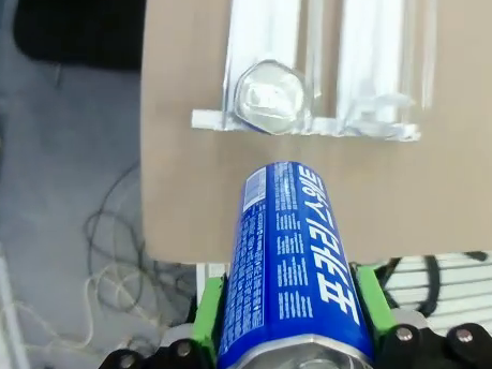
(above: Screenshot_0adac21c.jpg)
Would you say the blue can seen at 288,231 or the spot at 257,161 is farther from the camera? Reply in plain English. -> My answer is the spot at 257,161.
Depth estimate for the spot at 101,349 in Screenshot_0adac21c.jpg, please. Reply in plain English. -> About 141.2 cm.
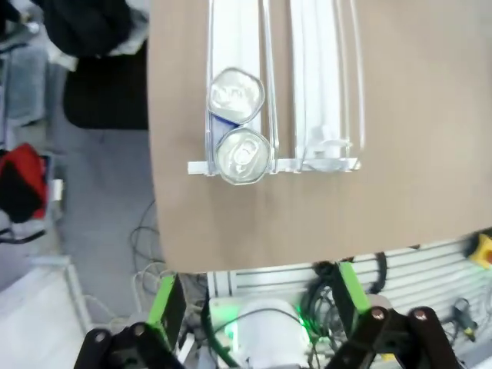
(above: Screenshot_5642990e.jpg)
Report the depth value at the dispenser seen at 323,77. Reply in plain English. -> Looks like 37.3 cm.
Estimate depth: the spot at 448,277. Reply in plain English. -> It's 59.6 cm away.
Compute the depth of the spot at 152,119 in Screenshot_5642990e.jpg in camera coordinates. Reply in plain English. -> It's 38.0 cm away.
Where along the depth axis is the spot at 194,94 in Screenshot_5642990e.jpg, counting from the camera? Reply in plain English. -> Close to 37.7 cm.
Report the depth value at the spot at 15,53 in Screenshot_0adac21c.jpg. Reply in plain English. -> I'd say 123.7 cm.
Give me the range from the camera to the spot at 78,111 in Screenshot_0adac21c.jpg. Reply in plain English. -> Close to 128.1 cm.
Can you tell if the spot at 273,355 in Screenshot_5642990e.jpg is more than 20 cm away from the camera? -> yes
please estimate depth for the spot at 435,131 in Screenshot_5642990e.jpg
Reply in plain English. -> Its depth is about 39.7 cm.
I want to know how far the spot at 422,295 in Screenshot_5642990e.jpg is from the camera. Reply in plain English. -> The depth is 59.9 cm.
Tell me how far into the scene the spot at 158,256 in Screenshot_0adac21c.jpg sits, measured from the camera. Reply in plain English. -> Close to 43.2 cm.
